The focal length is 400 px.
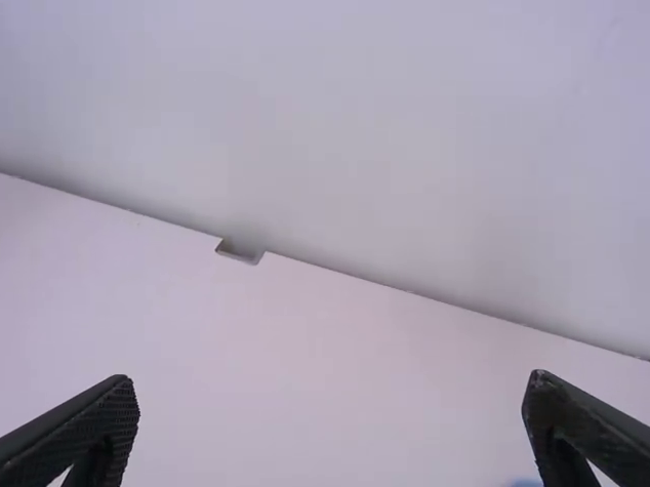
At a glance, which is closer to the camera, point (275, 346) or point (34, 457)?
point (34, 457)

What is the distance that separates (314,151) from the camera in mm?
475

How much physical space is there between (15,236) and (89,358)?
0.792ft

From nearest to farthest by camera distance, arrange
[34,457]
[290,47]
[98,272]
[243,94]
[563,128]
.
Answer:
[34,457], [563,128], [290,47], [243,94], [98,272]

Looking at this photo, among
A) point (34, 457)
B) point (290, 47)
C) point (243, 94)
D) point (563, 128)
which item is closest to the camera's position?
point (34, 457)

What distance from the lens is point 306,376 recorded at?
1.437ft

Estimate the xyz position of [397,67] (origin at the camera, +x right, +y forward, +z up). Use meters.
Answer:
(0.070, 0.388, 0.170)

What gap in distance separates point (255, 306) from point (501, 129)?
0.340 meters

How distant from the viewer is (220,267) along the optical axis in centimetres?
54.3

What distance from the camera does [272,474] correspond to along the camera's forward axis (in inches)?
14.26

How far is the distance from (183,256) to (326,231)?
19.9cm

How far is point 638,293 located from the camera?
1.525 feet

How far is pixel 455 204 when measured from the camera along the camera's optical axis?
46.3cm

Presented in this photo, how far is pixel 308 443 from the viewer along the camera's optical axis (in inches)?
15.20

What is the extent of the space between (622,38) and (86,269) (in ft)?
2.002

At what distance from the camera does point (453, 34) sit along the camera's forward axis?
1.167 feet

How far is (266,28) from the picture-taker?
1.317 feet

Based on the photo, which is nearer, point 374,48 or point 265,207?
point 374,48

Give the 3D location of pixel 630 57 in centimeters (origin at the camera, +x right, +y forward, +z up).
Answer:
(25.1, 32.8, 15.2)

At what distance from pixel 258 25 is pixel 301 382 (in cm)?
37.3

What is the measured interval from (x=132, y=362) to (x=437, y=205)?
38.1 centimetres

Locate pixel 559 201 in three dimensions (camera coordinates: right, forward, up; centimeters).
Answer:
(24.9, 42.3, 4.5)

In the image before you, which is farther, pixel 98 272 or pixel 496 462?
pixel 98 272
